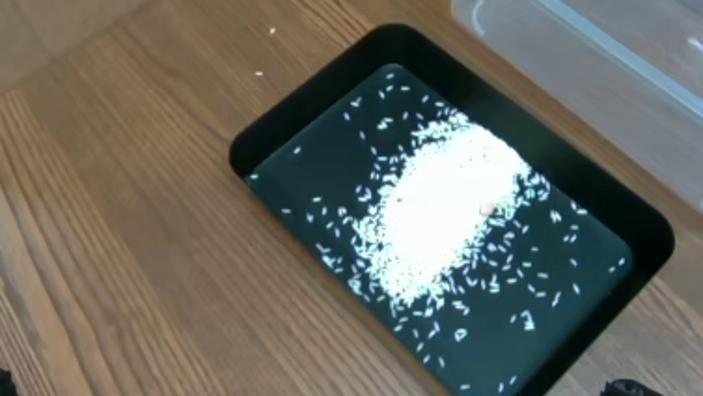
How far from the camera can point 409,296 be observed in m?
0.429

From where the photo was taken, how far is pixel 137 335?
423 millimetres

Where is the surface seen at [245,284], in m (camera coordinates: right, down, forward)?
(-0.078, 0.063, 0.438)

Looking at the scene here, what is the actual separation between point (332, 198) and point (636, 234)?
0.215 m

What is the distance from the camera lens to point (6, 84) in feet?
1.692

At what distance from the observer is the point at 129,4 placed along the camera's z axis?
54.4 centimetres

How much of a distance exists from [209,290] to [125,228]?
0.086 metres

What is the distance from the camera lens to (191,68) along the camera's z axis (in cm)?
52.4

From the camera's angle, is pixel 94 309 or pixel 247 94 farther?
pixel 247 94

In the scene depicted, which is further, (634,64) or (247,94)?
(247,94)

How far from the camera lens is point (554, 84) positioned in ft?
1.603

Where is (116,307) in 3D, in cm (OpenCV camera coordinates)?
(-17.2, 8.0, 43.2)

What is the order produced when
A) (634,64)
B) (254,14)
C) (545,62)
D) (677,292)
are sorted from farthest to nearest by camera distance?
(254,14), (545,62), (677,292), (634,64)

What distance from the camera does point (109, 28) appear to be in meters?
0.545

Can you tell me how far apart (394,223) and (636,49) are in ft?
0.849

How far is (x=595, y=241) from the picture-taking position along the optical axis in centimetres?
44.4

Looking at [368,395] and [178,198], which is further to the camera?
[178,198]

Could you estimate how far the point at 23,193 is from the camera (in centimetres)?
47.3

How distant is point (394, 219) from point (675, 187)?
0.206m

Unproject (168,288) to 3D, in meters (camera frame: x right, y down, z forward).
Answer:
(-0.134, 0.066, 0.437)

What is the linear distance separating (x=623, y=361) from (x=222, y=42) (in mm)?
404

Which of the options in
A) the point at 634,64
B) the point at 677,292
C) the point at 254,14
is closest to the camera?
the point at 634,64

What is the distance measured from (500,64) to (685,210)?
0.179 m
